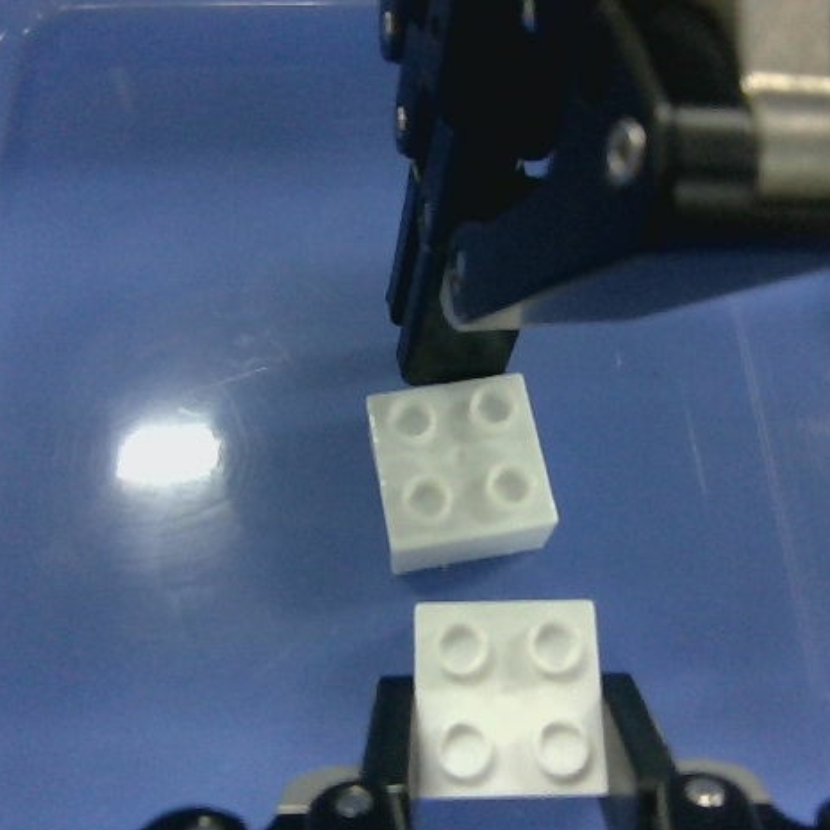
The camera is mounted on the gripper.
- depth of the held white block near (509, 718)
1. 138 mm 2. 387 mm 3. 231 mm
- 1.
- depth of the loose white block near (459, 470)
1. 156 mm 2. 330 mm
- 1.
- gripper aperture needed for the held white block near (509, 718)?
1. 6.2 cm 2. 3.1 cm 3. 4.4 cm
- 2.
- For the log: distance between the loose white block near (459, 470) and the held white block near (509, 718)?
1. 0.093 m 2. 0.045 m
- 2.
